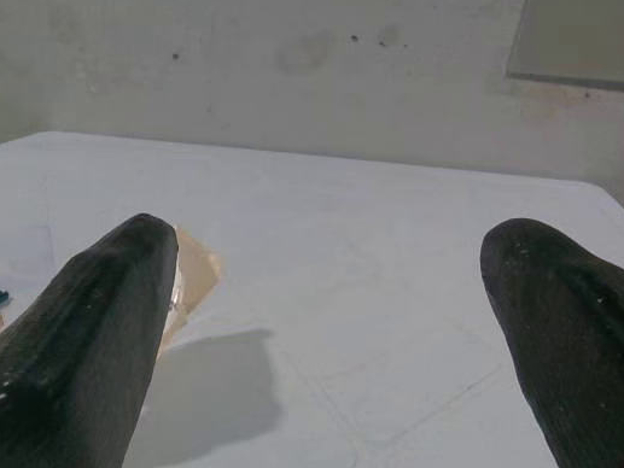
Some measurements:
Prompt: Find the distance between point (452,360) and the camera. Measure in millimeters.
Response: Approx. 285 millimeters.

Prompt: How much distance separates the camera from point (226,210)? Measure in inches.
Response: Approx. 18.3 inches.

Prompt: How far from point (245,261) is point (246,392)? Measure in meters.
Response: Approx. 0.141 meters.

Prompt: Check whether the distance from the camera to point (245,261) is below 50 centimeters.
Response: Yep.

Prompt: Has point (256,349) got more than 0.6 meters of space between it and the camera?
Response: Nope.

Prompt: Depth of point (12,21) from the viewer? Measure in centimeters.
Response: Approx. 75.3 centimeters.

